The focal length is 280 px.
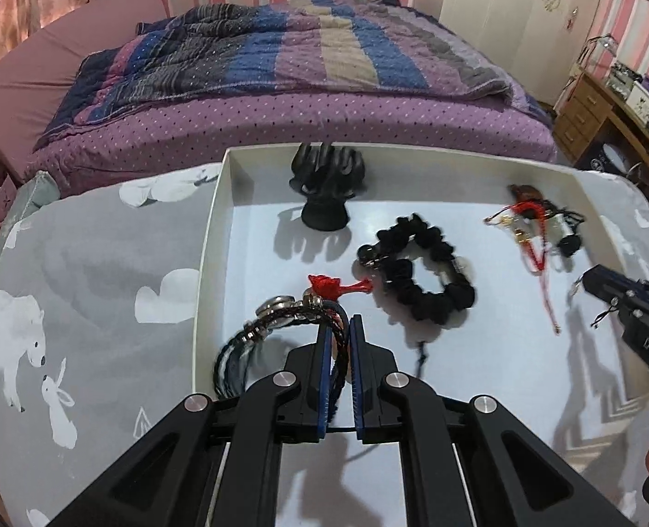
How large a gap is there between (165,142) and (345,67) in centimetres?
60.6

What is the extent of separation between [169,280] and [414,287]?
150 millimetres

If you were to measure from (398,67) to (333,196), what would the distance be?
0.872 meters

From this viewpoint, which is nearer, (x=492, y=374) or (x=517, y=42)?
(x=492, y=374)

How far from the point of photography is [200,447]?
0.054 meters

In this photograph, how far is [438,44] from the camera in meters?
0.964

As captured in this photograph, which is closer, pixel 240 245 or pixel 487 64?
pixel 240 245

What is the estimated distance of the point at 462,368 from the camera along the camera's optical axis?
146mm

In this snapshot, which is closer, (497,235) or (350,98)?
(497,235)

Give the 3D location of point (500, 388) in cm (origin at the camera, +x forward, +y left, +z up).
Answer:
(13.9, -10.8, -7.9)

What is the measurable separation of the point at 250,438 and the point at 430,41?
1.519m

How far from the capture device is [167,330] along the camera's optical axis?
0.148 m

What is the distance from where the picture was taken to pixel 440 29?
1.200 m

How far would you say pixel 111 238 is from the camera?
17.4 cm

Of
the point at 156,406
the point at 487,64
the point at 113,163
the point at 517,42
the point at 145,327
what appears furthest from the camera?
the point at 517,42

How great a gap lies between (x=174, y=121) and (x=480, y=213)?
0.872m

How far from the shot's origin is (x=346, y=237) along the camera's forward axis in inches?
7.27

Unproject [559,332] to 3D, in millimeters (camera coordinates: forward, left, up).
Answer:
(155, -175, -54)

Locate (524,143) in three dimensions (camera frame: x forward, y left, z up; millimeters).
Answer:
(788, -730, 439)

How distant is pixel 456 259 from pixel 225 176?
6.30 inches

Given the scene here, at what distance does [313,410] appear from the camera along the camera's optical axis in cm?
7.0

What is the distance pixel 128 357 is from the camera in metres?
0.138

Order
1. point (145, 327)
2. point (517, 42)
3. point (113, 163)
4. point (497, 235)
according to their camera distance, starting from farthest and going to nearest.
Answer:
1. point (517, 42)
2. point (113, 163)
3. point (497, 235)
4. point (145, 327)
